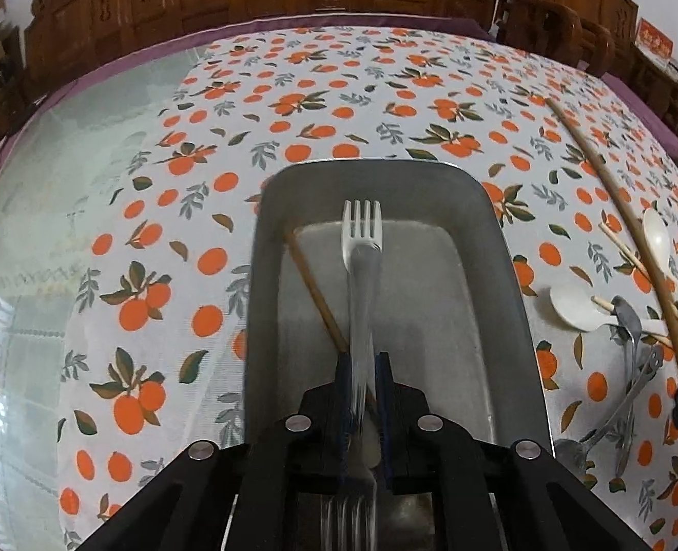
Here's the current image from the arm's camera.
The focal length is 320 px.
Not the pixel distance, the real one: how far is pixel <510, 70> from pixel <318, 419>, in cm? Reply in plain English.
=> A straight line from pixel <510, 70> to pixel <318, 419> would be 54.4 cm long.
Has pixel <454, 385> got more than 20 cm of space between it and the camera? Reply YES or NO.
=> NO
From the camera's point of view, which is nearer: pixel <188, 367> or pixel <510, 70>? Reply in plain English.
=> Out of pixel <188, 367> and pixel <510, 70>, closest to the camera is pixel <188, 367>.
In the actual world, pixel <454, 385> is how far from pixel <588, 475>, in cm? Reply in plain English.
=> The actual distance between pixel <454, 385> and pixel <588, 475> is close to 12.0 cm.
